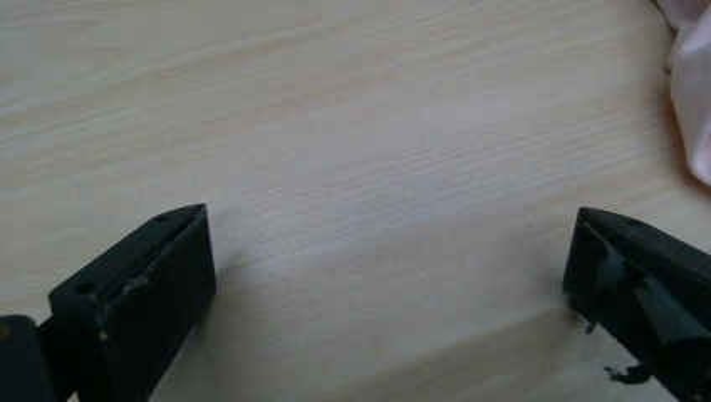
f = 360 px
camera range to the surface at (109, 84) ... 13.5 cm
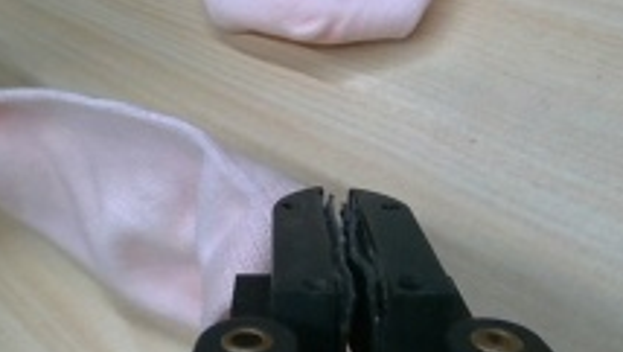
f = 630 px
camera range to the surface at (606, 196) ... 13.9 cm
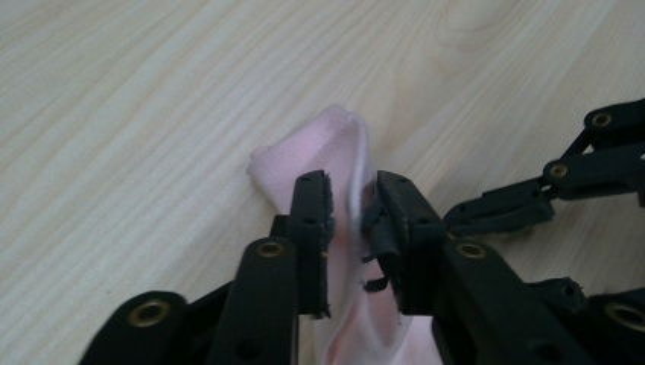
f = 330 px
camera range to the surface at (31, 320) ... 12.9 cm
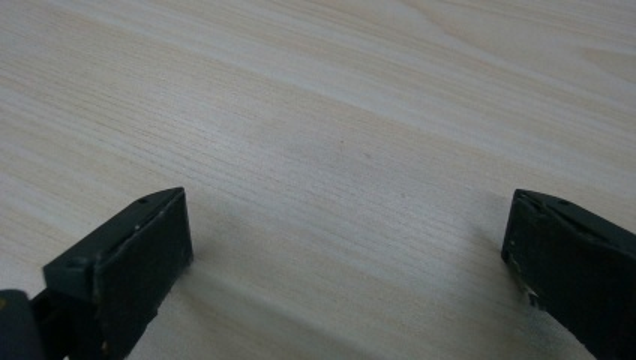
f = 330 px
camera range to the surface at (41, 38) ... 13.9 cm
